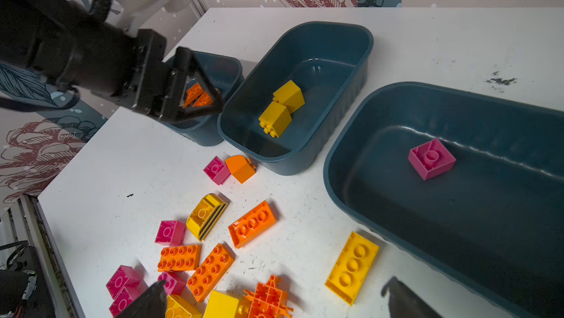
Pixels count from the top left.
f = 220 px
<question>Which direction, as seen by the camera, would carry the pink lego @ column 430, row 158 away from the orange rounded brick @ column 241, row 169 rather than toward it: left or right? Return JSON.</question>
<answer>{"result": "right"}</answer>
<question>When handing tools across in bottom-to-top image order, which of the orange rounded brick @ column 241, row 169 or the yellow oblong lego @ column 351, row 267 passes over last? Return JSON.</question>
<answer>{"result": "the orange rounded brick"}</answer>
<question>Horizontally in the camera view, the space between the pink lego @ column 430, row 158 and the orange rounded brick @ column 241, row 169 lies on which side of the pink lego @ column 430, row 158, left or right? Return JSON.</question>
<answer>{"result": "left"}</answer>
